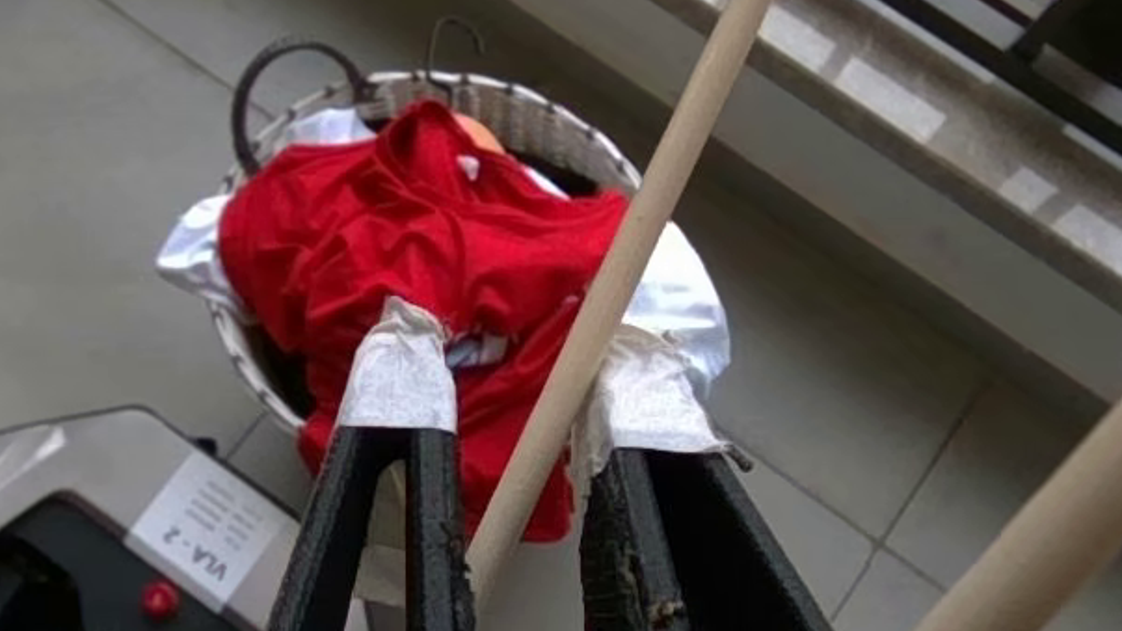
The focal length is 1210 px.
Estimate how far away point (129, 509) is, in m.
1.002
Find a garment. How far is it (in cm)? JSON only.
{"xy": [410, 216], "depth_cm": 92.9}
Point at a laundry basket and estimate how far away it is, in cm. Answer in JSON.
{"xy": [542, 133], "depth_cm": 101.1}
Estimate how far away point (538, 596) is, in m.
1.211
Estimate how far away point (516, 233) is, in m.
0.904
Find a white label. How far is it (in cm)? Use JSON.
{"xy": [211, 523], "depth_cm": 99.7}
